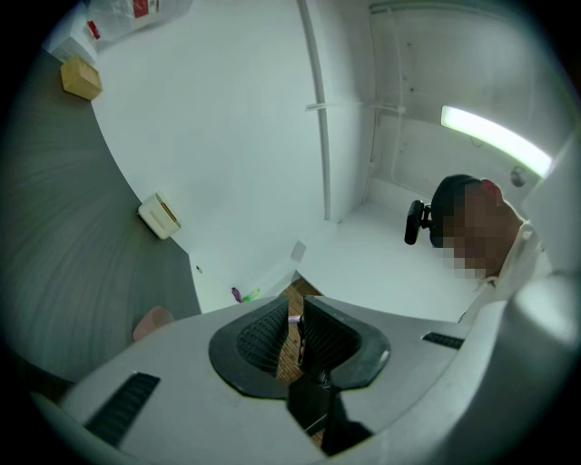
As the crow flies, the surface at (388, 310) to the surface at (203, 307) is 1.36 m.
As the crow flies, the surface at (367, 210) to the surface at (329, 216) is 0.74 m.
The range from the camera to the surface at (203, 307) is 0.50 m.
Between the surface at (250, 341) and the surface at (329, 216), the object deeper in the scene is the surface at (329, 216).
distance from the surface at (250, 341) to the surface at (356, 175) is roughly 1.73 m
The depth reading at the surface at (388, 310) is 0.95 m.
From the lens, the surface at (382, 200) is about 1.78 m away.
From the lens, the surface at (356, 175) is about 1.45 m away.
